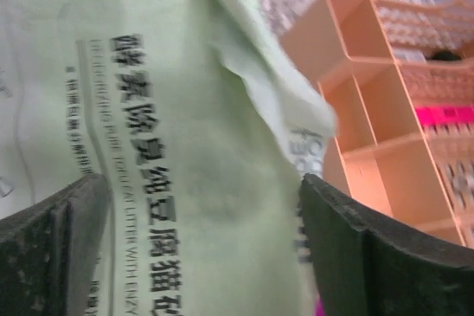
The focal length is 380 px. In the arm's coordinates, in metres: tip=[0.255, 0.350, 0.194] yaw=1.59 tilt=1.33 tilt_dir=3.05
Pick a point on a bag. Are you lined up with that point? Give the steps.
Bag: pixel (102, 65)
Spot straight below the gripper: (202, 182)
Offset right in the image ≈ -0.045 m
Offset up in the image ≈ 0.033 m
Image right, in the arm's axes = (cos(yaw), sin(yaw)) = (cos(1.59), sin(1.59)) = (-0.019, 1.000)
Image up, in the arm's axes = (-sin(yaw), cos(yaw)) = (-1.000, -0.019)
Move = offset right × image right + offset up × image up = -0.045 × (-0.019, 1.000) + 0.033 × (-1.000, -0.019) = (-0.032, -0.046) m
Target = tip + move = (0.255, 0.350) + (-0.032, -0.046) = (0.223, 0.304) m
Length of the move = √((-0.032)² + (-0.046)²) = 0.056 m
Lined up (within 0.02 m)? 0.056 ≥ 0.02, so no
